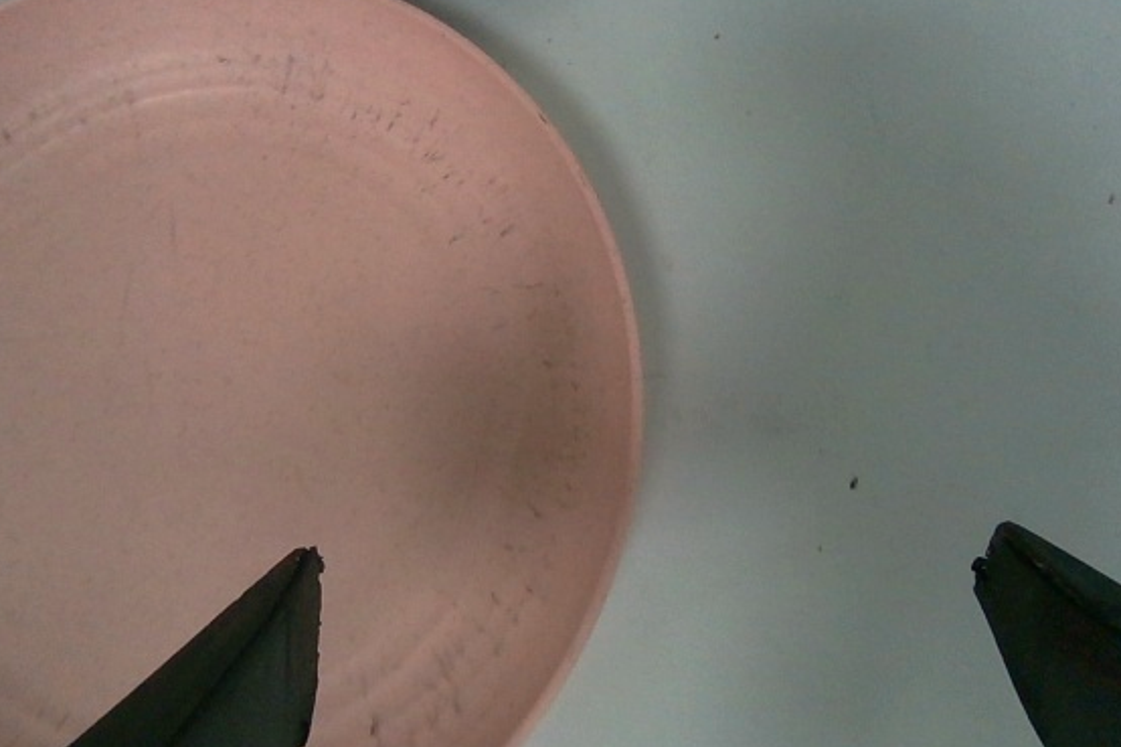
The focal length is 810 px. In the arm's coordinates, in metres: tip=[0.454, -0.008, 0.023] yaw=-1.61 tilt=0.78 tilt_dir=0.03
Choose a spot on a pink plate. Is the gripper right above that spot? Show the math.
Pink plate: at (264, 282)
Where the gripper would land: (610, 565)
Offset right in the image ≈ -0.093 m
Offset up in the image ≈ 0.074 m
Image right, in the arm's axes = (cos(yaw), sin(yaw)) = (cos(-1.61), sin(-1.61)) = (-0.039, -0.999)
Image up, in the arm's axes = (-sin(yaw), cos(yaw)) = (0.999, -0.039)
Move = offset right · image right + offset up · image up = -0.093 · (-0.039, -0.999) + 0.074 · (0.999, -0.039) = (0.078, 0.090) m
Goal = tip + move = (0.454, -0.008) + (0.078, 0.090) = (0.532, 0.082) m
Length of the move = √(0.078² + 0.090²) = 0.119 m
Lined up (within 0.02 m)? 0.119 ≥ 0.02, so no
